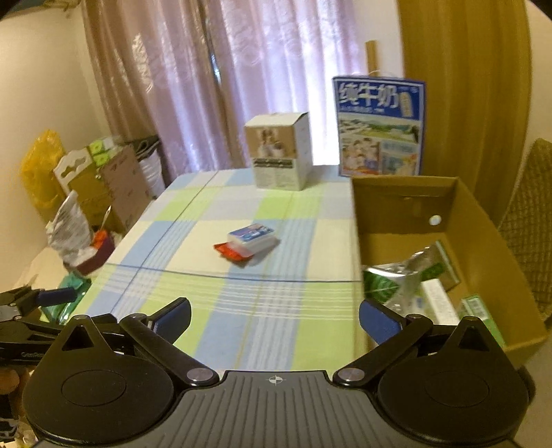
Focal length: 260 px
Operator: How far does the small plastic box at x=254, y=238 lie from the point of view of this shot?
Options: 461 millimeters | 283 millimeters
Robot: 461 millimeters
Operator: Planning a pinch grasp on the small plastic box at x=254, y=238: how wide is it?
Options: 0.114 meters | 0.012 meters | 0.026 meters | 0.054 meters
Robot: 0.054 meters
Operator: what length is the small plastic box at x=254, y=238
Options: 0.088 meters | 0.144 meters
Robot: 0.088 meters
